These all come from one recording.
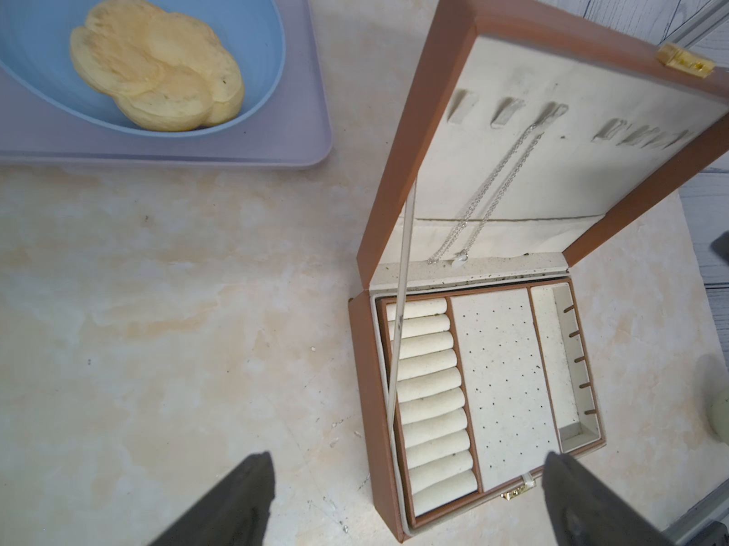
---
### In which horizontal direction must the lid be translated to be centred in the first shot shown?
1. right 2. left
2

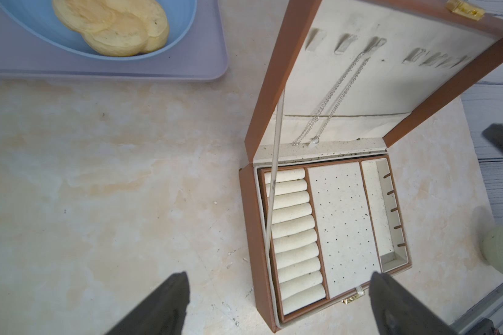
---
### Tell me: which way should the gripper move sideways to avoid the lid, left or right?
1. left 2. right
1

